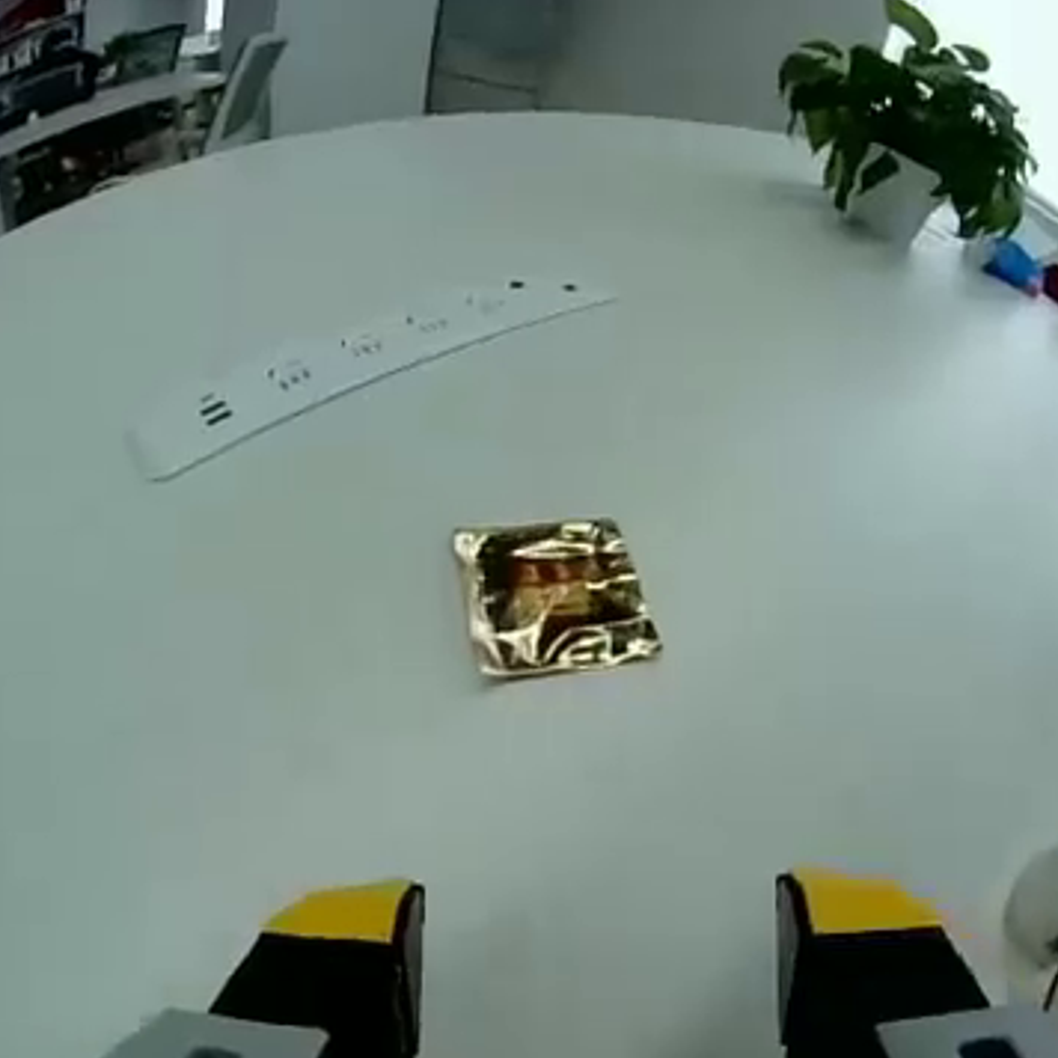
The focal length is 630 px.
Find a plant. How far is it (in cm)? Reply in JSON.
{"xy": [919, 105], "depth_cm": 50.5}
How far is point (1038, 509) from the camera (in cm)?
33.8
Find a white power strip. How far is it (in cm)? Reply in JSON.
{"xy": [218, 414], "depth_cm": 24.8}
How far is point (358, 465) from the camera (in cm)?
24.3
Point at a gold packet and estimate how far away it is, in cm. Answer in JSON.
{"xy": [557, 601], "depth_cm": 21.8}
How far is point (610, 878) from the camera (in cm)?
16.4
